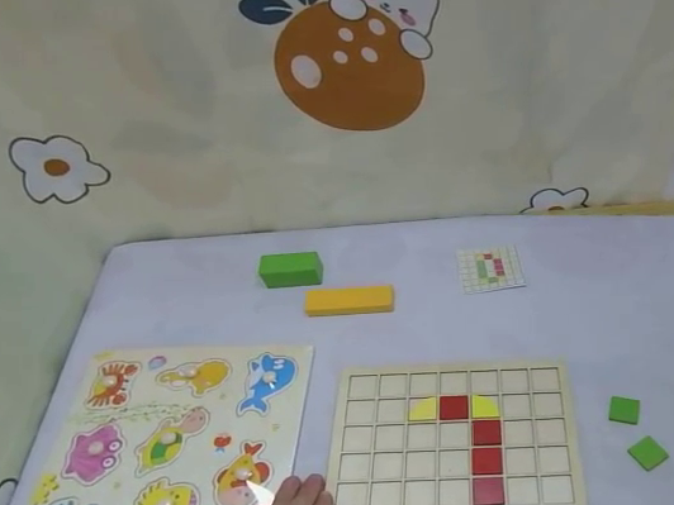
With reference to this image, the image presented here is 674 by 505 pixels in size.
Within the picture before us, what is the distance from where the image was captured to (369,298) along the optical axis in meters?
0.64

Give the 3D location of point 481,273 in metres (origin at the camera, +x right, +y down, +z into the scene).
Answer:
(0.156, 0.023, 0.635)

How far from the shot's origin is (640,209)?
0.66 meters

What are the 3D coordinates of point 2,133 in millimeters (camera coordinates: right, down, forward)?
(-289, -113, 641)

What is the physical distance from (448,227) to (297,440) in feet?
1.07

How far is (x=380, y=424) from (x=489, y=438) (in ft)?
0.33

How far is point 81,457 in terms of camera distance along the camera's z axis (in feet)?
1.91

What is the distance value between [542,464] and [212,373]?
335 millimetres

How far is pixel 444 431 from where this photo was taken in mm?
511

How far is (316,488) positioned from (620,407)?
0.921 feet

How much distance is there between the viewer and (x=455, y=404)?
529 mm

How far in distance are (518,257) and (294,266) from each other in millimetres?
245

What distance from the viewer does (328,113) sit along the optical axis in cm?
60.8

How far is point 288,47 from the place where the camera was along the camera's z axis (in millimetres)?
562

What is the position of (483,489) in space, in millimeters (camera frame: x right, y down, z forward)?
(119, 221, 464)

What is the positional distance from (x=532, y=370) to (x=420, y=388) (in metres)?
0.11

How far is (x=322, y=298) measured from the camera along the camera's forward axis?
645 millimetres

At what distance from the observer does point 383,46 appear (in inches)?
21.44
